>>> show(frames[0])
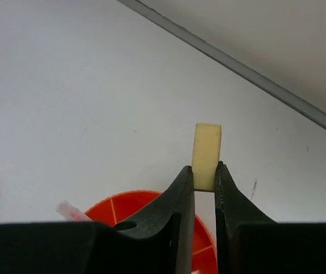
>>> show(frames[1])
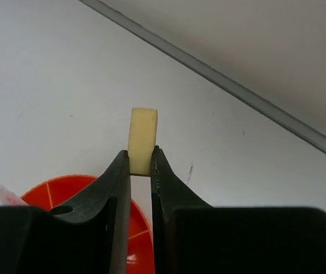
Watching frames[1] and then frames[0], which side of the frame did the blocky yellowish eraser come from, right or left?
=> left
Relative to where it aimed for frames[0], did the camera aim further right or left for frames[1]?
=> right
